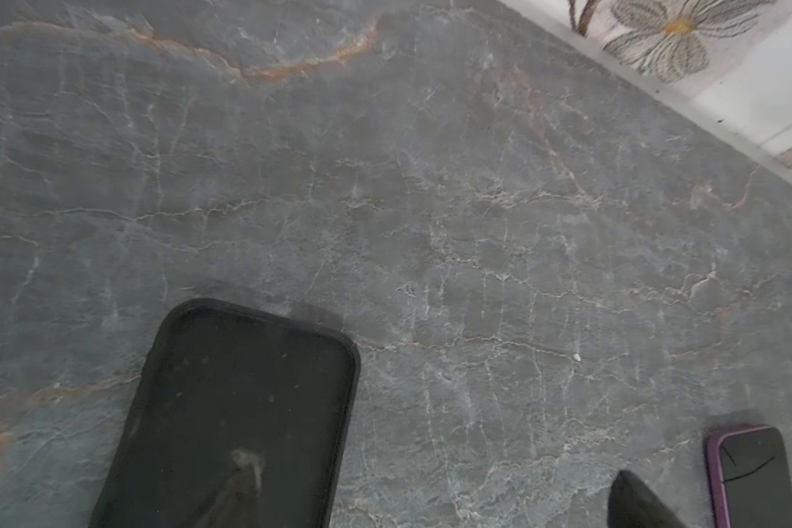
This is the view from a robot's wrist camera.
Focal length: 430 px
Side of the black case at (x=234, y=397) with respect to the end effector: left or right?
Answer: left
how far do the fingers have to go forward to get to the black case at (x=234, y=397)
[cm]
Answer: 5.9
